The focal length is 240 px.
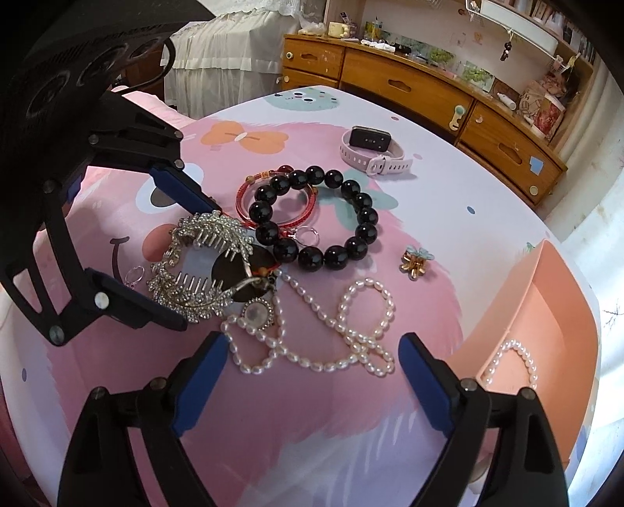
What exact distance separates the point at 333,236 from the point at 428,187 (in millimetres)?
127

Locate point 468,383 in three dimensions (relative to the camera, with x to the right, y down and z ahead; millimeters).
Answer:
(58, 43, 68)

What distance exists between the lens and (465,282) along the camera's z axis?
15.6 centimetres

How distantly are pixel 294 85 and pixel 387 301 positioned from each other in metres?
1.117

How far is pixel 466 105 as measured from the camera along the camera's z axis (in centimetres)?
47.1

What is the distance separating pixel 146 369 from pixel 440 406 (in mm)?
145

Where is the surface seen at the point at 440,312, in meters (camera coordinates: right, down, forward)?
(0.084, 0.029, 0.140)

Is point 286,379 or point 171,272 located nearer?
point 286,379

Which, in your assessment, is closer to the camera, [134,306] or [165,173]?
[134,306]

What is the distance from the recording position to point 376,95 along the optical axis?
26.32 inches

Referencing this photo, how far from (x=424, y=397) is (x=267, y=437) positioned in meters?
0.077

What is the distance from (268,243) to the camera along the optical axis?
0.140 m

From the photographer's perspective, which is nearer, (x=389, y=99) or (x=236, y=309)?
(x=236, y=309)

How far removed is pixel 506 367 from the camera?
0.391ft

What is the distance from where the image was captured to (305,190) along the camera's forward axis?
0.585ft

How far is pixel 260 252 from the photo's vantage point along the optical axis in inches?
5.89

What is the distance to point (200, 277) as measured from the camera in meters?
0.137

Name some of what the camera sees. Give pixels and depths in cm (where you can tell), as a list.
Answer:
- pearl bracelet [511,362]
- round pendant [257,313]: 12.9 cm
- comb [203,249]: 14.7 cm
- peach box [546,311]
- white pearl necklace [300,360]
- wooden dresser [428,89]: 52.1 cm
